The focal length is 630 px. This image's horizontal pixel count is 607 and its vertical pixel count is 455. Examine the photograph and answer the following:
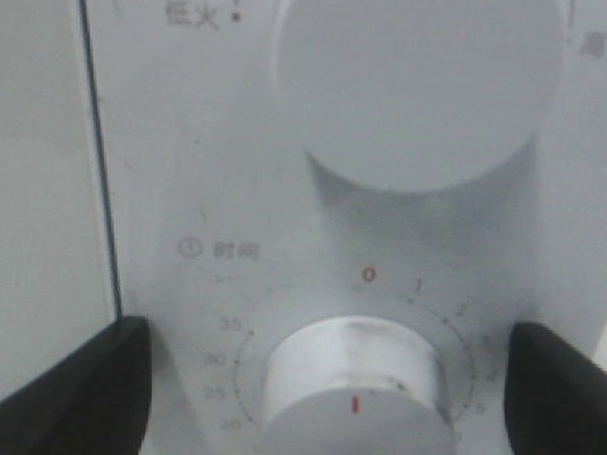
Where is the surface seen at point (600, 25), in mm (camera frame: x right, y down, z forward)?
(43, -29, 90)

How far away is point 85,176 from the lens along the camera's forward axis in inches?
4.16

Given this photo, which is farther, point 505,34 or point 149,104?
point 149,104

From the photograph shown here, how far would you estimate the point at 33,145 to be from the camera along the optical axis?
0.338ft

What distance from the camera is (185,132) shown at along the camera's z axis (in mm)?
101

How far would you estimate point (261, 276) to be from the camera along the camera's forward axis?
0.115 m

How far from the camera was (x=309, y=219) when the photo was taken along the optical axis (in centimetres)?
10.8

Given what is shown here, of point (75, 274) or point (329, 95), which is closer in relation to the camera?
point (329, 95)

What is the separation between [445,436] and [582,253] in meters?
0.041

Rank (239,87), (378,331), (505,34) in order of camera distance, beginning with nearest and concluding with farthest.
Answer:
(505,34), (239,87), (378,331)

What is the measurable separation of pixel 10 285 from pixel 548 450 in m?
0.097

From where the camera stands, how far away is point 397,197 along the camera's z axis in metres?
0.105

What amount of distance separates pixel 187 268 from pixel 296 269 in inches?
0.76

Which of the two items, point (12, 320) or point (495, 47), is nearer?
point (495, 47)

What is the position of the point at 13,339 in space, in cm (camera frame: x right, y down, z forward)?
(-5.5, 2.1, 12.5)

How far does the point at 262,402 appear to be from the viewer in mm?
131

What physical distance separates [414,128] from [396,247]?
0.033 meters

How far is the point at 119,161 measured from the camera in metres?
0.104

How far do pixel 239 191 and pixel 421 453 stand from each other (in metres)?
0.058

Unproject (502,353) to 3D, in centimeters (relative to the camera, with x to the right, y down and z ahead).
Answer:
(3.9, 2.5, 12.4)

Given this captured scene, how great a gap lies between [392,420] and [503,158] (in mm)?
52

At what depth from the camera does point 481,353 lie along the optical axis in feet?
0.405

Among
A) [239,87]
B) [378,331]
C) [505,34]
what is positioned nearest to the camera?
[505,34]
